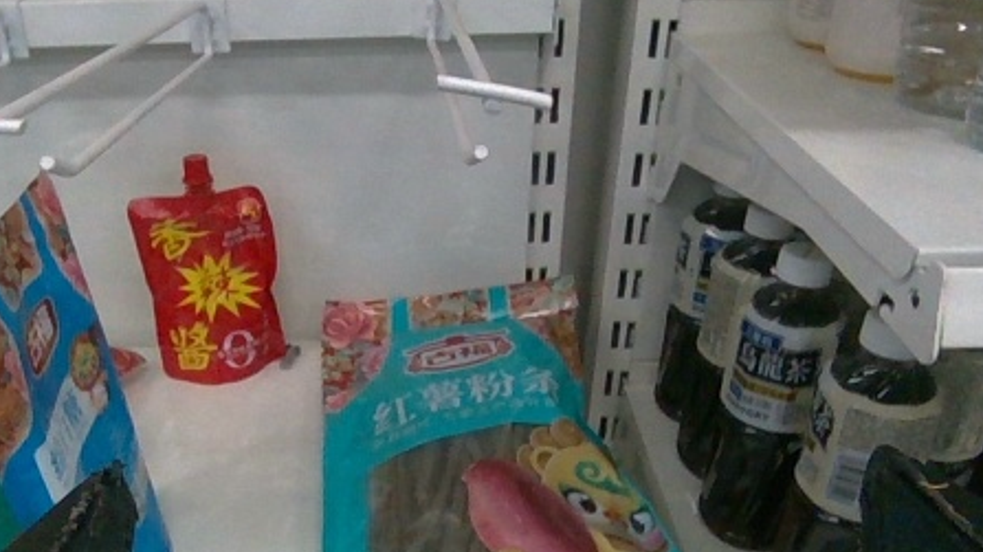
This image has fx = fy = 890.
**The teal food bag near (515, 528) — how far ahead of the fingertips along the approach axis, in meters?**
0.268 meters.

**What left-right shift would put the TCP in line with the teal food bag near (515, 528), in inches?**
1.9 inches right.

